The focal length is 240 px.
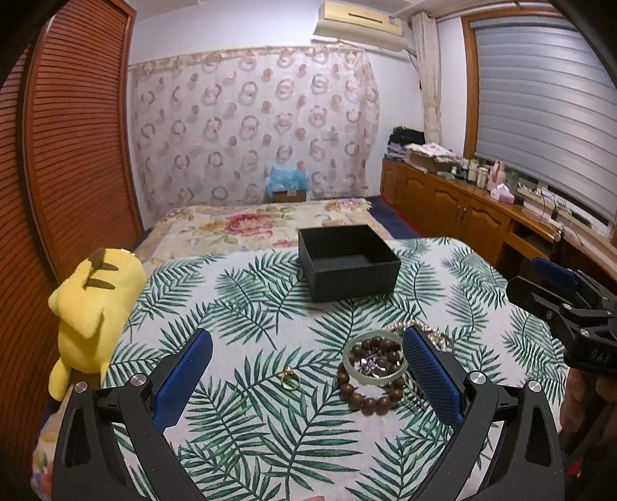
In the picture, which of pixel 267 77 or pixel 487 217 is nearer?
pixel 487 217

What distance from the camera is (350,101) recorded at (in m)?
1.821

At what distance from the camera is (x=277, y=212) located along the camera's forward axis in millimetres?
1383

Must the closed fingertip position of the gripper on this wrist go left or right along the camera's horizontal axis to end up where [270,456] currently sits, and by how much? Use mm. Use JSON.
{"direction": "left", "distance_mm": 33}

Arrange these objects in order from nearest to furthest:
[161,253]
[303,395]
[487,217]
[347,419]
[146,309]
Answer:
[347,419], [303,395], [146,309], [161,253], [487,217]

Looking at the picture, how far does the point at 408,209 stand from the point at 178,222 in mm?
1808

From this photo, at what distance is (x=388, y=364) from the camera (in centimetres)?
21.8

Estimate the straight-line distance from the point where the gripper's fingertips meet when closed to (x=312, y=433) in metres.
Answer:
0.131

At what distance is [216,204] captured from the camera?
2.081 metres

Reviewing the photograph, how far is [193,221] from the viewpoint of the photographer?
1.238 meters

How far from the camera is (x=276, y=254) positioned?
0.430 metres

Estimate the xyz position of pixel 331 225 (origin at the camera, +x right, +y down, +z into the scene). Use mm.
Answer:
(123, -201, 1274)

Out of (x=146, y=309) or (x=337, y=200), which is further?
(x=337, y=200)

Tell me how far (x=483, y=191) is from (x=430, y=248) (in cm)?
133.5

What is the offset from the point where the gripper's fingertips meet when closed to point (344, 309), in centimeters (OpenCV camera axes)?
(5.0, 3.0, 18.9)

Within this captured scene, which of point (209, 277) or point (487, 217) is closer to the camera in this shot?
point (209, 277)

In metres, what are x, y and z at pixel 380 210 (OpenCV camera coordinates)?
(0.457, -0.333, 1.443)

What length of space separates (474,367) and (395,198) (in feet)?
6.982

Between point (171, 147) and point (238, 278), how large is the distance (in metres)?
2.024

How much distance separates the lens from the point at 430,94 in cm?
158.2

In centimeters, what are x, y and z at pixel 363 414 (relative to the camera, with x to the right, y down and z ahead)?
(5.3, 14.7, 19.2)

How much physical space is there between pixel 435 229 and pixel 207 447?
186.9 centimetres

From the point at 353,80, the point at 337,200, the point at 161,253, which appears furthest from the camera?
the point at 353,80

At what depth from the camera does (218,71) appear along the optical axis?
1.446 metres

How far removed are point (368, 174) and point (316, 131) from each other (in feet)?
2.287

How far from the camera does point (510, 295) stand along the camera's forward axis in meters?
0.119

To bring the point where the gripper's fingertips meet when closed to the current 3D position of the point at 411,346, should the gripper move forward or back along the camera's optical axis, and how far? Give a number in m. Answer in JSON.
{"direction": "back", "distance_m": 0.031}
